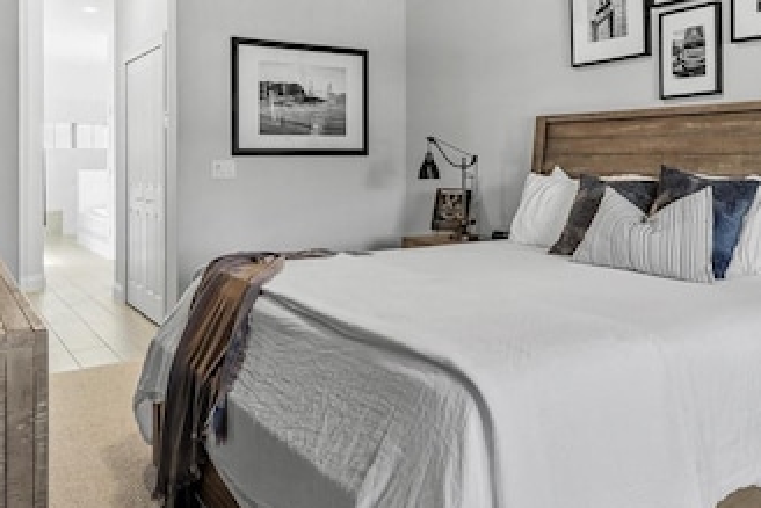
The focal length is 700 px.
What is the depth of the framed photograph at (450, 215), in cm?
457.2
